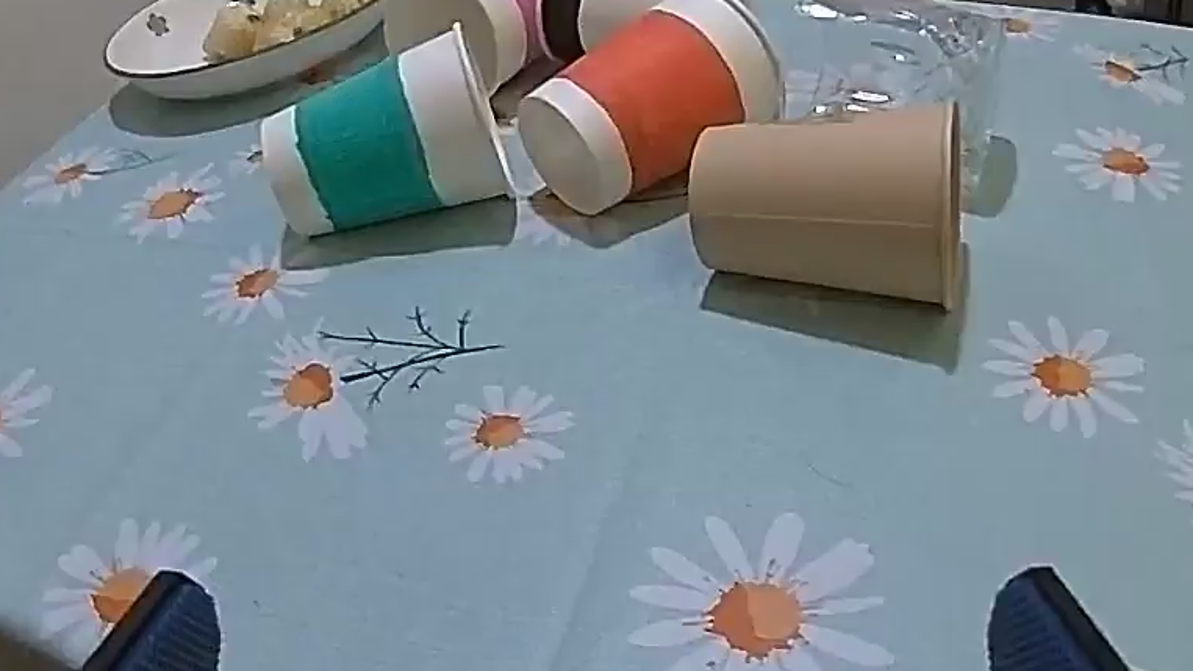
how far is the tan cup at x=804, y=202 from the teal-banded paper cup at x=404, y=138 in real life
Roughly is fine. About 156 mm, straight-line.
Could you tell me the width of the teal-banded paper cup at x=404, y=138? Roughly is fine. Approximately 60 mm.
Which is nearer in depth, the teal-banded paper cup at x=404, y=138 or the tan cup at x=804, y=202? Should be the tan cup.
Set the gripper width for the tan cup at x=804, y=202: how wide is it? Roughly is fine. Approximately 53 mm.
